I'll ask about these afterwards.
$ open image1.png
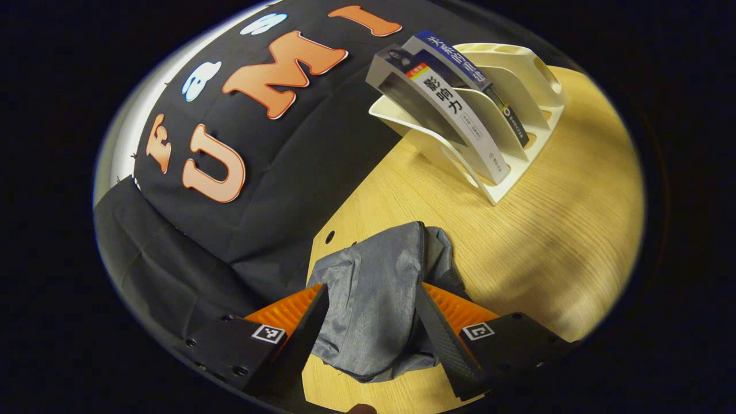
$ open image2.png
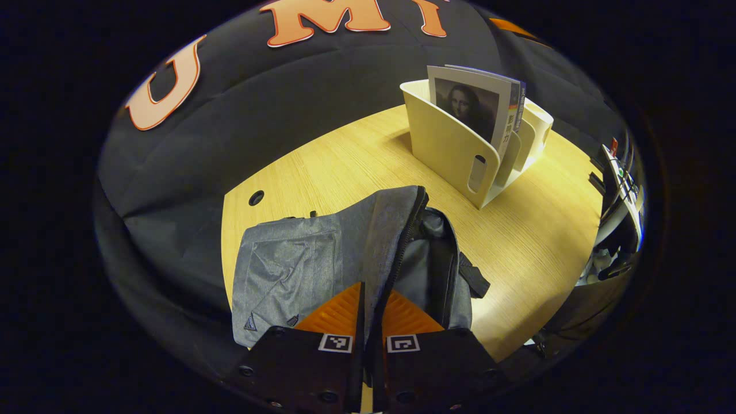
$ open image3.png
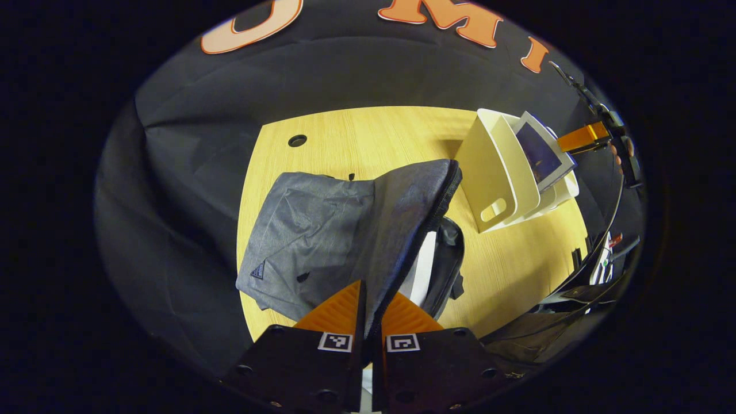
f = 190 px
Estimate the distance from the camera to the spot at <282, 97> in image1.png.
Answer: 16.5 in
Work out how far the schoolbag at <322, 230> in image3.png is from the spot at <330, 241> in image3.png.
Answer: 1.1 in
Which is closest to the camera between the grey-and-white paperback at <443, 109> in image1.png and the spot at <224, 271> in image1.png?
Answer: the grey-and-white paperback at <443, 109> in image1.png
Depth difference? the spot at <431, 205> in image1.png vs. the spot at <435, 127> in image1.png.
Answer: 3.1 in
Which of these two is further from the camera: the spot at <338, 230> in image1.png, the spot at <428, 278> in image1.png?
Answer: the spot at <338, 230> in image1.png
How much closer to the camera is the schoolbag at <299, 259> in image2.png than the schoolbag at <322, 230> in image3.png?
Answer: 2.1 in
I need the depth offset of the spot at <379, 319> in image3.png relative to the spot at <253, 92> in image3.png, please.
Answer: -9.4 in
